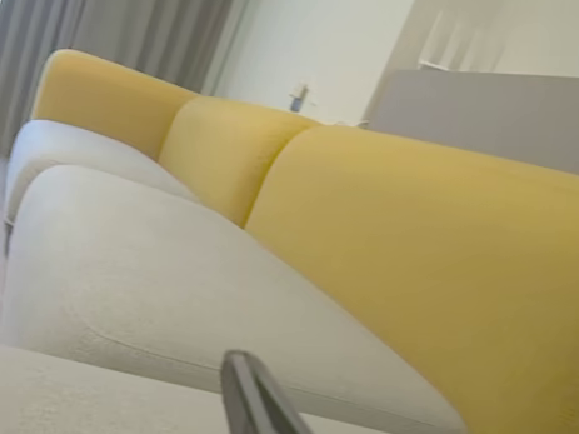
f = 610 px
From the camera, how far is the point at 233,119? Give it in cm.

~215.6 cm

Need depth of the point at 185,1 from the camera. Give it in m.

~3.714 m

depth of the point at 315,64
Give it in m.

~2.549 m

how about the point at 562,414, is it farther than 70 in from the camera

Nope

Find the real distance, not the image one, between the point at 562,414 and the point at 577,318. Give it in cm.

~11.8 cm

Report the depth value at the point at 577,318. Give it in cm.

~85.6 cm

